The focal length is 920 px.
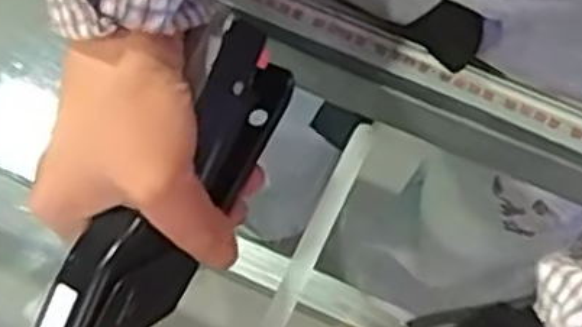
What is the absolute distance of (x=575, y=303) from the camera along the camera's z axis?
279mm

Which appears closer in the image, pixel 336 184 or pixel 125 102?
pixel 125 102

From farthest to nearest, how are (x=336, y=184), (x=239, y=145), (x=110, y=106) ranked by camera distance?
(x=336, y=184)
(x=239, y=145)
(x=110, y=106)

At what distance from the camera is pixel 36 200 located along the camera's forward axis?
1.174ft

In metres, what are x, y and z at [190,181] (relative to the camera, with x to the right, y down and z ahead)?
(-0.037, 0.007, 0.343)

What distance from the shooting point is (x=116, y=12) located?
1.085ft

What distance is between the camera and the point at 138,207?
1.107ft

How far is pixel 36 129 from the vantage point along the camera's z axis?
1.17 meters

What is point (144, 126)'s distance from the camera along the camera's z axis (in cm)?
33.3

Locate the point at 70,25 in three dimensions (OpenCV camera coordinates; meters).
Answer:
(-0.077, -0.048, 0.332)

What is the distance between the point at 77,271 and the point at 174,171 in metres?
0.05

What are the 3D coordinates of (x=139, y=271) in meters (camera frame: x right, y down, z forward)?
(-0.057, 0.041, 0.352)

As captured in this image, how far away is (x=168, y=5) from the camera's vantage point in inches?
13.04

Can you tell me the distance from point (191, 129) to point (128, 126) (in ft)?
0.08

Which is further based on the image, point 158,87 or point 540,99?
point 540,99

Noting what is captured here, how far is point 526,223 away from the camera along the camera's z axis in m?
0.61

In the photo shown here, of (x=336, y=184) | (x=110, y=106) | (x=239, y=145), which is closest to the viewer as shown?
(x=110, y=106)

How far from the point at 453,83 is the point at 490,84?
18 mm

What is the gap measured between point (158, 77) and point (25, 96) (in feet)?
2.92

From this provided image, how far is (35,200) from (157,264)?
0.05 meters

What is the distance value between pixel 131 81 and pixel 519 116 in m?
0.20

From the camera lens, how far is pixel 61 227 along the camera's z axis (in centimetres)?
35.9

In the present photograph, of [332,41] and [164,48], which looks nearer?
[164,48]
